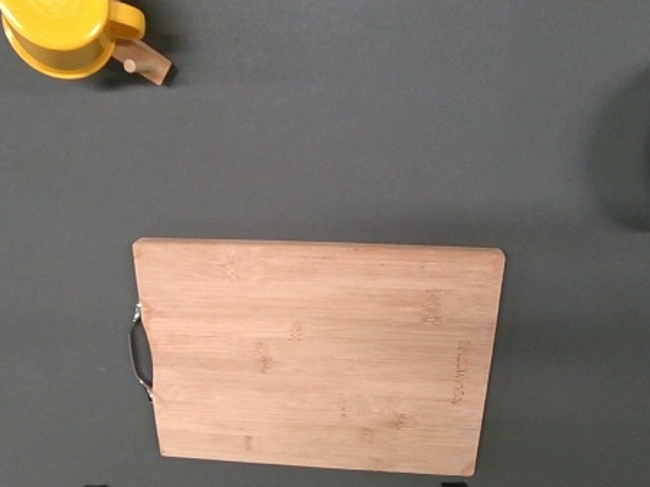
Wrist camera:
Where along the depth axis is the bamboo cutting board, counting from the camera?

53.1 centimeters

What's the actual width across the bamboo cutting board?

32.8 centimeters

